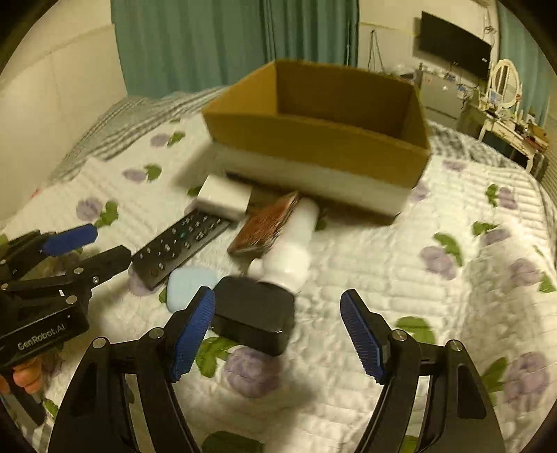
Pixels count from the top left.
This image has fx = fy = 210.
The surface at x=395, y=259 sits 18.6 cm from the camera.
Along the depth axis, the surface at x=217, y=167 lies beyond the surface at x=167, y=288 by 11.4 cm.
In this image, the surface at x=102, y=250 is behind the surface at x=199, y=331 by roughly 10.1 cm.
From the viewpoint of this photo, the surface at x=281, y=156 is 19.6 cm away.
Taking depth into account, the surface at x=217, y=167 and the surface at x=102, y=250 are 19.3 cm apart.
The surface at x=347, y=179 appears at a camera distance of 18.7 cm.
